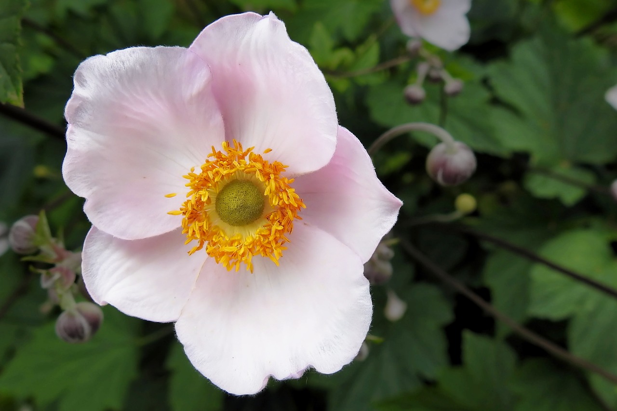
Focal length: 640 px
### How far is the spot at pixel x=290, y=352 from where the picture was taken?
11.7 centimeters

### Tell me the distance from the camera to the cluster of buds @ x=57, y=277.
12.5 centimeters

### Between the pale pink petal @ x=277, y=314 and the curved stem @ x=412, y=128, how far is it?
4.6 centimeters

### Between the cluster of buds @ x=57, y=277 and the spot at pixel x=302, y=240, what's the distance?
4.8 centimeters

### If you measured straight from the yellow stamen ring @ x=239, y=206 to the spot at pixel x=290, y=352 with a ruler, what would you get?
3.3 centimeters

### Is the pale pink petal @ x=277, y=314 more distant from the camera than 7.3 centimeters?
yes

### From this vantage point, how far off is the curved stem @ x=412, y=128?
13.0 centimeters

